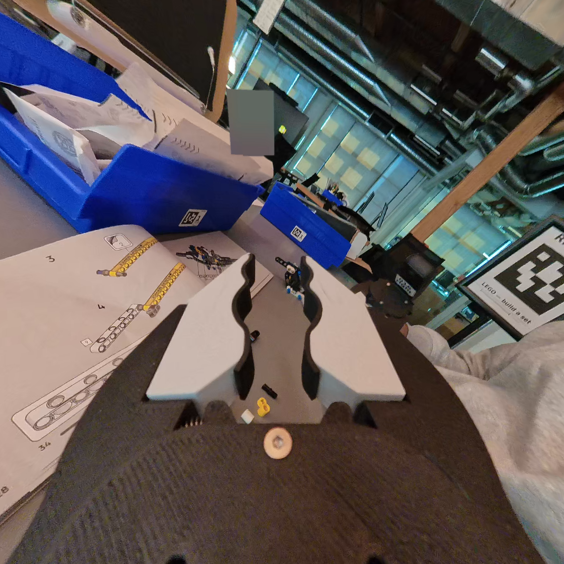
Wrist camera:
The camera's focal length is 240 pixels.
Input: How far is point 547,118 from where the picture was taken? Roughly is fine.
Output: 86 inches
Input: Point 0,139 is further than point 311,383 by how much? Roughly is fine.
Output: 5 inches
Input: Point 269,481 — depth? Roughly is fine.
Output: 2 inches
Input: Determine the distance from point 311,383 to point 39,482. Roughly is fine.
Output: 5 inches
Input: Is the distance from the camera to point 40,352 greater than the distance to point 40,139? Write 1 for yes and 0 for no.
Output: 0
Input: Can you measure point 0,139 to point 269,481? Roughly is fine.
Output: 13 inches
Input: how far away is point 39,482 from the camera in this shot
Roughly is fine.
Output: 4 inches
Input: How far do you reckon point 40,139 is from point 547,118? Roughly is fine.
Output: 141 inches
